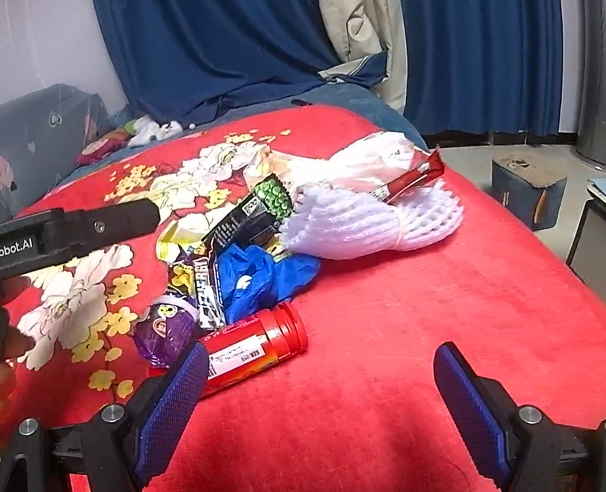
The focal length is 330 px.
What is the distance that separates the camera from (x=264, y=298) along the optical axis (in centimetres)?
21.3

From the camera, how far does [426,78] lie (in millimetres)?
1571

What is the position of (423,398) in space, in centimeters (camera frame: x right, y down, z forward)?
(6.3, 8.1, 15.3)

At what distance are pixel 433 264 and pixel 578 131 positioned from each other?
7.874 feet

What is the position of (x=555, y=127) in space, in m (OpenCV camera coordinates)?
(1.678, -0.826, 1.631)

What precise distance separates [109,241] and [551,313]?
26.7 centimetres

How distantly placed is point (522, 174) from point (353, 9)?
109.2 centimetres

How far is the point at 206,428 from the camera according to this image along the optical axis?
6.25 inches

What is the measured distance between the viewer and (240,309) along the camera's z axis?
8.27 inches

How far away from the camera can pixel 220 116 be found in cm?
135.6

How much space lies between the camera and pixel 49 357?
0.700ft

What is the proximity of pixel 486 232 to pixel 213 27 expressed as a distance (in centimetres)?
169.1

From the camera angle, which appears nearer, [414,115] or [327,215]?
[327,215]

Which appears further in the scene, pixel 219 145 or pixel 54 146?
pixel 54 146

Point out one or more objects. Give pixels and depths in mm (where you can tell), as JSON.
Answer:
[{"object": "white foam net", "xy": [368, 225]}, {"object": "silver tower", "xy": [604, 41]}, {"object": "small blue box", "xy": [527, 186], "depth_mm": 1004}, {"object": "red bottle", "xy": [255, 348], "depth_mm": 173}]

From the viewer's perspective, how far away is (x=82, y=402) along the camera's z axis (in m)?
0.17

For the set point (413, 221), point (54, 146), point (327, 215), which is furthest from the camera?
point (54, 146)

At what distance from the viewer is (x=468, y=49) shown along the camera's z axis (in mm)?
1447
